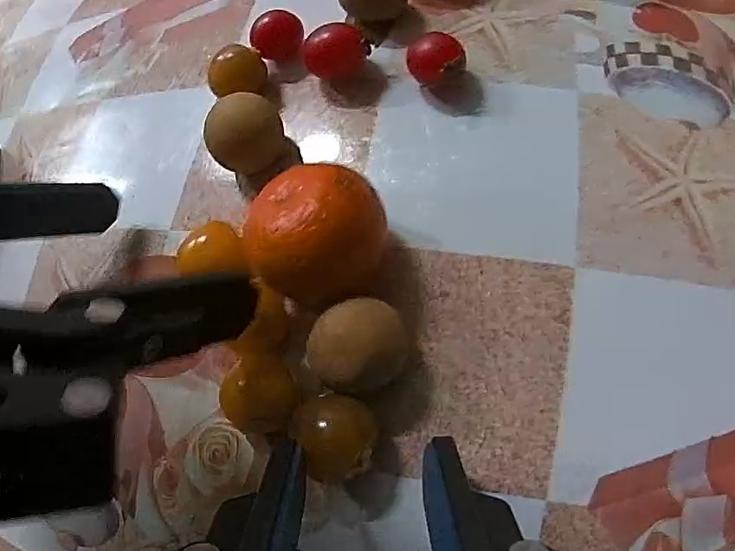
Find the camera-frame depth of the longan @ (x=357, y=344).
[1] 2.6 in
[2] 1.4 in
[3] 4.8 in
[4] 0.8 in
[3]
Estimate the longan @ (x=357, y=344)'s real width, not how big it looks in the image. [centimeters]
2.6 cm
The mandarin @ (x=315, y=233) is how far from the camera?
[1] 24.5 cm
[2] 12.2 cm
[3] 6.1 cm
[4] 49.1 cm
[2]
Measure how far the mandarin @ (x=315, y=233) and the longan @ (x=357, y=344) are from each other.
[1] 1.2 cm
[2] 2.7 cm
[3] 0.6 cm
[2]
